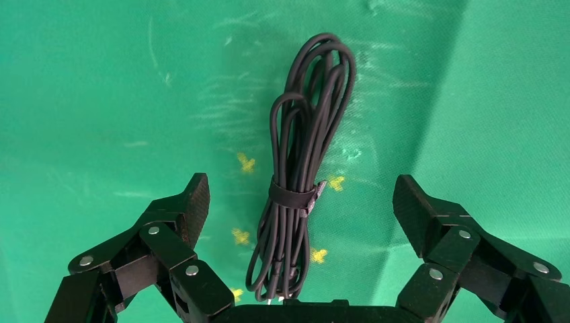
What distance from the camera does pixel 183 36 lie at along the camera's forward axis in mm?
185

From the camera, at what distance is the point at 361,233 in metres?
0.21

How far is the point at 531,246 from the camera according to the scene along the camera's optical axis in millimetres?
195

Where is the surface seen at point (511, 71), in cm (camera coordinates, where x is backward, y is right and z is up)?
(-16.7, 13.0, 5.4)

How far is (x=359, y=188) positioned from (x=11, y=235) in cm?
29.7

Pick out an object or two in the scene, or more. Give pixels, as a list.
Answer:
- data cable (296, 194)

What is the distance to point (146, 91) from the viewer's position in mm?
199

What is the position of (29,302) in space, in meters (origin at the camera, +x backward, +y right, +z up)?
(-0.273, -0.241, -0.129)

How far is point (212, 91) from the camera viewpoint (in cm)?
19.3

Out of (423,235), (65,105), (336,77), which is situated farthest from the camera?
(65,105)

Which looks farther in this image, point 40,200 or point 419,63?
point 40,200

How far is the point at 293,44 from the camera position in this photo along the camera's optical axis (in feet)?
0.58

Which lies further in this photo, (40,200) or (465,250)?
(40,200)

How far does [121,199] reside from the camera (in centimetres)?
22.7

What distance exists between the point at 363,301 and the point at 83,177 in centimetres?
23.8

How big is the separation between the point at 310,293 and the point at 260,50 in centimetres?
18.2

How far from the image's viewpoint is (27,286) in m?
0.27

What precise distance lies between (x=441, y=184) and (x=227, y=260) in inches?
6.52
